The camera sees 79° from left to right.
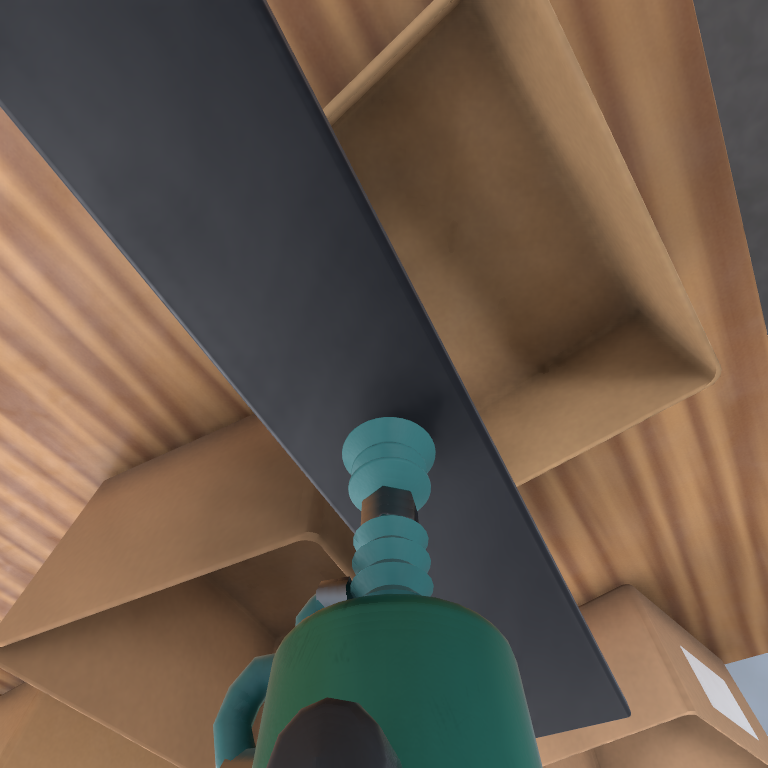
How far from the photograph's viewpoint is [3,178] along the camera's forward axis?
0.297 m

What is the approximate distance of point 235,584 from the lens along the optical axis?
511 millimetres

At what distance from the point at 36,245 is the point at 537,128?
0.341 meters

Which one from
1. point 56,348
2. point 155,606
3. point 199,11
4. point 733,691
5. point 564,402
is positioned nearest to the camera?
point 199,11

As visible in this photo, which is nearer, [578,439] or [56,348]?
[578,439]

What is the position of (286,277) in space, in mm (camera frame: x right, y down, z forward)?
(-21, -22, 97)

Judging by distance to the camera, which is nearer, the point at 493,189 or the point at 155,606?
the point at 493,189

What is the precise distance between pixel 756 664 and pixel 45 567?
1478 mm

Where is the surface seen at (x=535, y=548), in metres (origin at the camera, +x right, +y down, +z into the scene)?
(0.047, 0.051, 0.143)

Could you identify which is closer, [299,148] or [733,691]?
[299,148]

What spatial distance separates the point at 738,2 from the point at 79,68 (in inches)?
47.20

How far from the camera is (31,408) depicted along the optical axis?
391 millimetres

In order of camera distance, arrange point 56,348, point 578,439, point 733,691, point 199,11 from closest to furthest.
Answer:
point 199,11 → point 578,439 → point 56,348 → point 733,691

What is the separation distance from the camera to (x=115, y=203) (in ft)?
0.293

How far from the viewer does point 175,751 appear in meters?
0.393

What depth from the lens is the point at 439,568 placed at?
0.485 feet

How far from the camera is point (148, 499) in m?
0.355

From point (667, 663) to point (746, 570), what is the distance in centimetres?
15.7

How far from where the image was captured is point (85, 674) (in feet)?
1.154

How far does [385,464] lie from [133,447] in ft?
1.259

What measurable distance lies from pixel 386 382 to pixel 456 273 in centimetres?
23.5

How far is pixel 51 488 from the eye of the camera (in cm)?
44.0

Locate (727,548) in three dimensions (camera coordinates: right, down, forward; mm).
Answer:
(365, 175, 489)
